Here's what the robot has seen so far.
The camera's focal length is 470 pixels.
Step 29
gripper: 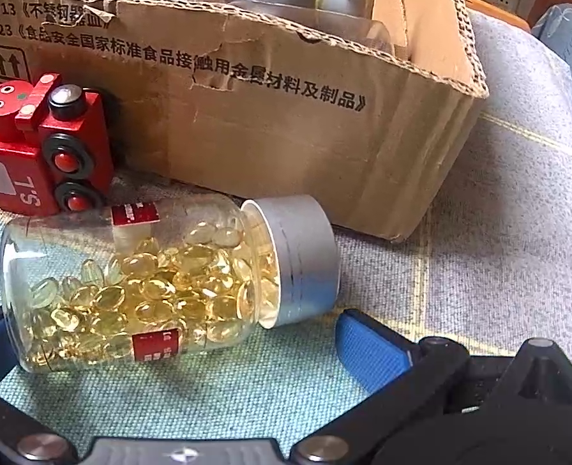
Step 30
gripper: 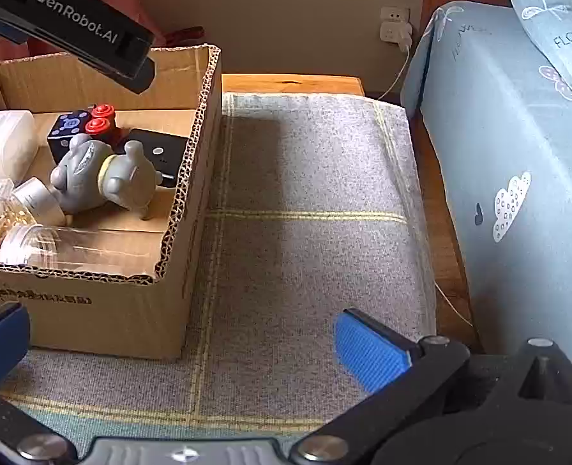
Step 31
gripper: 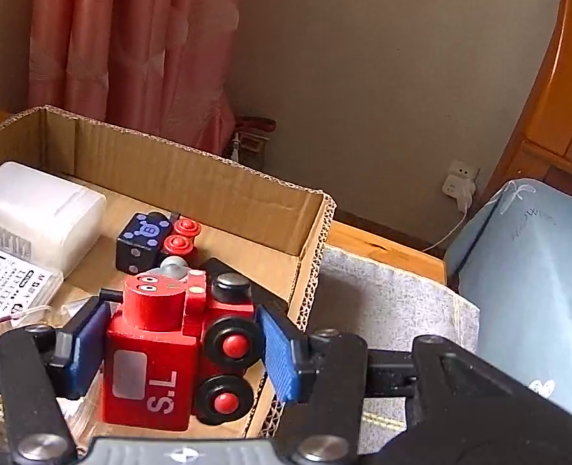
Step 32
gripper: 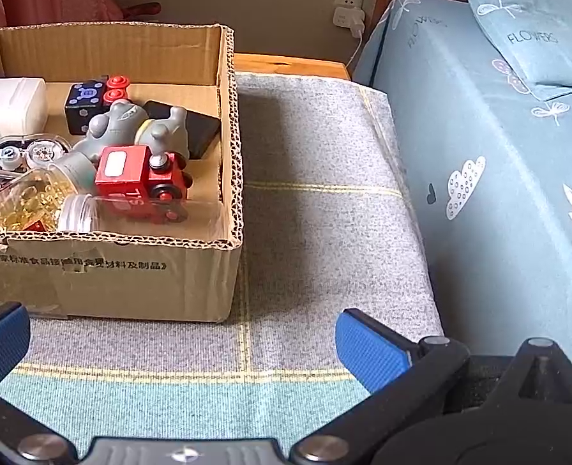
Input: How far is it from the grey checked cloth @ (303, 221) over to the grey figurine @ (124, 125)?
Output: Approximately 14.5 centimeters.
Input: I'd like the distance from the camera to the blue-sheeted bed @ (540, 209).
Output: Looks like 60.1 centimeters.
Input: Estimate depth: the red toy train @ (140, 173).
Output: It's about 25.9 centimeters away.
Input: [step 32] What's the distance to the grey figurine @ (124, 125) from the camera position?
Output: Looks like 29.4 centimeters.
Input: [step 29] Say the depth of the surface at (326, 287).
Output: The surface at (326, 287) sits about 13.4 centimeters away.
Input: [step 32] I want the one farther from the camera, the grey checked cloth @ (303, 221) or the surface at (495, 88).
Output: The surface at (495, 88) sits farther back.
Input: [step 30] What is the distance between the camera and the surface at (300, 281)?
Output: Somewhere near 30.4 centimeters.
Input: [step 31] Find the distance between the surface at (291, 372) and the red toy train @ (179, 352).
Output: I'd say 3.5 centimeters.
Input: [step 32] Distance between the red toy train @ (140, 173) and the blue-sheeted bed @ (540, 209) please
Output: Roughly 56.0 centimeters in a straight line.
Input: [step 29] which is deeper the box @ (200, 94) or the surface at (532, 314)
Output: The surface at (532, 314) is the more distant one.
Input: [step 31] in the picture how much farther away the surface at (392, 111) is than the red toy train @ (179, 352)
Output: About 107.6 centimeters.
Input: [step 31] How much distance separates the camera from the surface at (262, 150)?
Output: I'd say 121.6 centimeters.
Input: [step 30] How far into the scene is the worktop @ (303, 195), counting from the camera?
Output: It's 35.8 centimeters away.
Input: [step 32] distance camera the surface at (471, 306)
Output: Close to 73.2 centimeters.
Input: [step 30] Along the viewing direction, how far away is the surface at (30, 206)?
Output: Depth: 25.8 centimeters.
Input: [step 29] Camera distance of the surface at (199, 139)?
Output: I'd say 16.0 centimeters.
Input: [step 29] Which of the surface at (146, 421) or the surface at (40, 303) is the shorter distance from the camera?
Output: The surface at (40, 303), it seems.
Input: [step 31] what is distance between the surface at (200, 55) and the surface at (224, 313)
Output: About 82.1 centimeters apart.
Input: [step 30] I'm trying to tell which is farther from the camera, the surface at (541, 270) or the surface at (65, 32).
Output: That's the surface at (541, 270).
